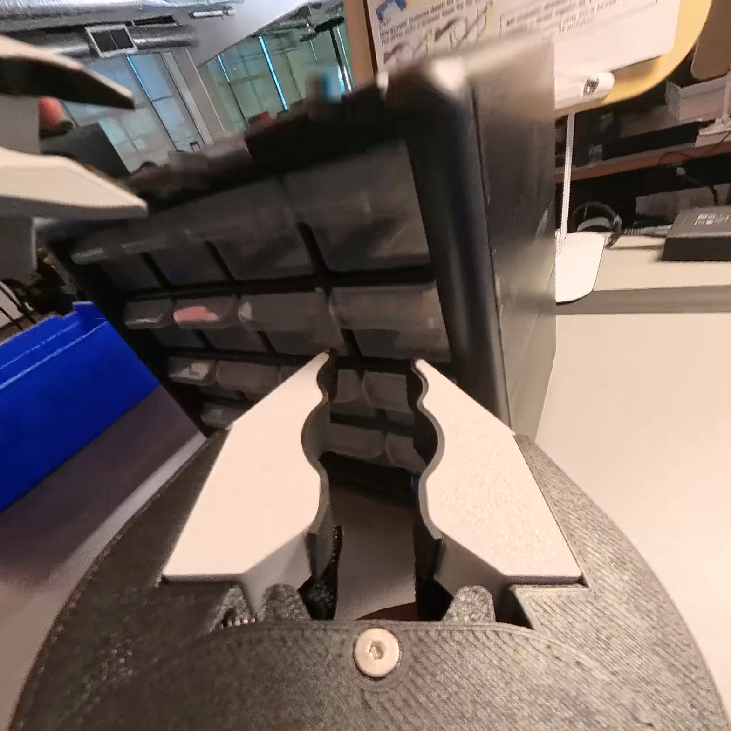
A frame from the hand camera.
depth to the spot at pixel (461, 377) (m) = 0.149
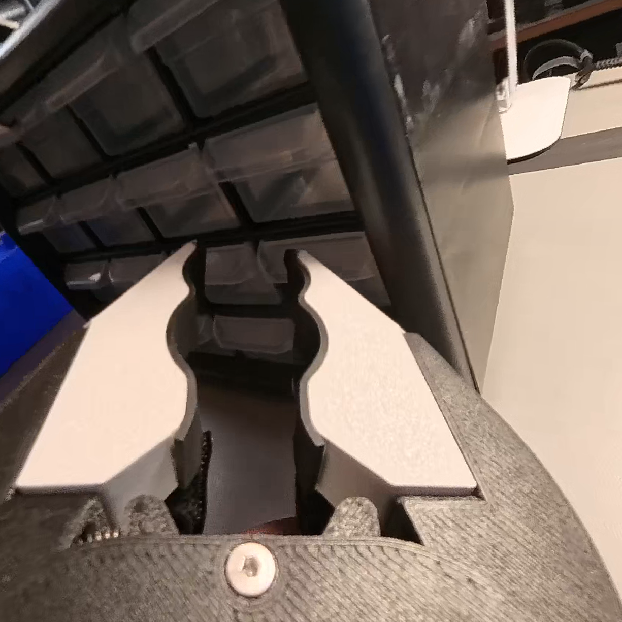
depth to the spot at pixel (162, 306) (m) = 0.097
